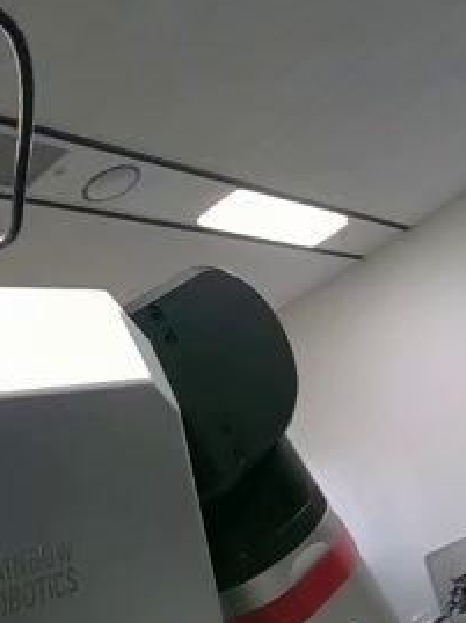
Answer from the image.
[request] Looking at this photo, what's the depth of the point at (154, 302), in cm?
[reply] 42.6 centimeters
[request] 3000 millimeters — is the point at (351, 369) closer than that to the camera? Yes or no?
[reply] no
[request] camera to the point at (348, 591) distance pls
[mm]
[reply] 468 millimeters
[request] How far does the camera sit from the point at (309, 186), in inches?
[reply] 175.1 inches
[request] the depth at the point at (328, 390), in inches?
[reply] 234.9 inches
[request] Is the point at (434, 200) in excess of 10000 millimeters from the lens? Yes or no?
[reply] no
